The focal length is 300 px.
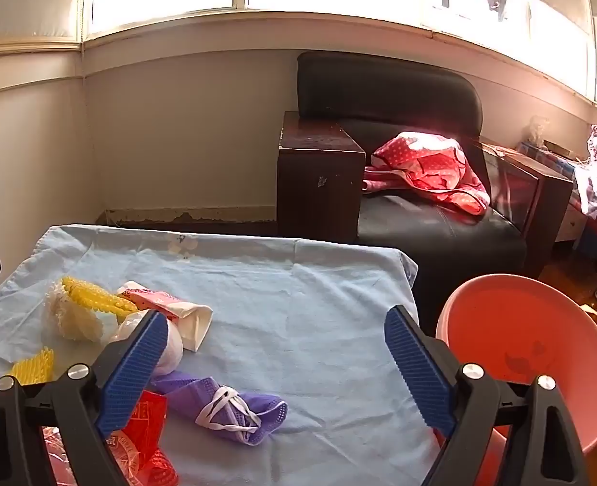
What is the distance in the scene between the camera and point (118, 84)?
3.336 ft

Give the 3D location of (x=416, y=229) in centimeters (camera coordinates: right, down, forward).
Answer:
(29.5, -3.1, 70.0)

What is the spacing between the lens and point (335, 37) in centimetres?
99.5

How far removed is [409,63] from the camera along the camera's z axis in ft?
3.32

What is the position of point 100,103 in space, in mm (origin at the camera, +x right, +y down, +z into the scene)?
(-919, -650, 1047)

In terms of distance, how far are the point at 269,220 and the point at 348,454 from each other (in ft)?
4.38

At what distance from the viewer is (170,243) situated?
14.36 inches

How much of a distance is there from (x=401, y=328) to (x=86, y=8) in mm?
1699

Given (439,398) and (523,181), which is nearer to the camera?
(439,398)

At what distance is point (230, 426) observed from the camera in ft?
0.55

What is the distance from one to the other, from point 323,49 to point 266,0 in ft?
1.16

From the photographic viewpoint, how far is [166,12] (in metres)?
0.93

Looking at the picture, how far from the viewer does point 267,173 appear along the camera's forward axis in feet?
4.36

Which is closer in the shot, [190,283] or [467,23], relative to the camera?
[190,283]

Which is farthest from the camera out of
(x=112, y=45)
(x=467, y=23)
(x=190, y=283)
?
(x=467, y=23)

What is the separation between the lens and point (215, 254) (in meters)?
0.36

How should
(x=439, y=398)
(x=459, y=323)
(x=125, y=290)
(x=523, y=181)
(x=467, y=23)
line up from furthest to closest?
(x=467, y=23)
(x=523, y=181)
(x=459, y=323)
(x=125, y=290)
(x=439, y=398)

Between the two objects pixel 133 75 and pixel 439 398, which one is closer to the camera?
pixel 439 398

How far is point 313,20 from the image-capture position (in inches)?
37.28

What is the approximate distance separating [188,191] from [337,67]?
34.90 inches

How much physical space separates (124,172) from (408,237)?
1.30m

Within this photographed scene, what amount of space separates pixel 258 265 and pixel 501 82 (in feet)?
5.20

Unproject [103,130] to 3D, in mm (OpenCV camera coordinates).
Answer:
(-930, -534, 1120)
